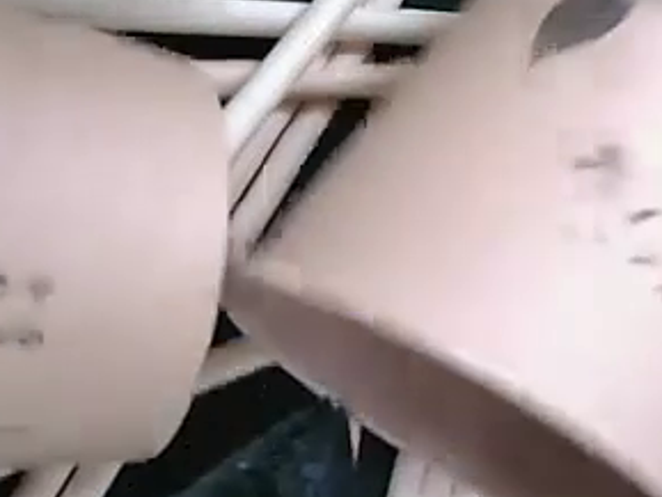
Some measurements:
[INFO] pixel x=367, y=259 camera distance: 4.5 inches
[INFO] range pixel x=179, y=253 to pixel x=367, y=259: 0.8 inches
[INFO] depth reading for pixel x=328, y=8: 6.3 inches
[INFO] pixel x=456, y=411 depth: 6.2 inches
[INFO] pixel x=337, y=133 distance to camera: 7.0 inches
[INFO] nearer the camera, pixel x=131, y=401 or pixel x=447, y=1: pixel x=131, y=401
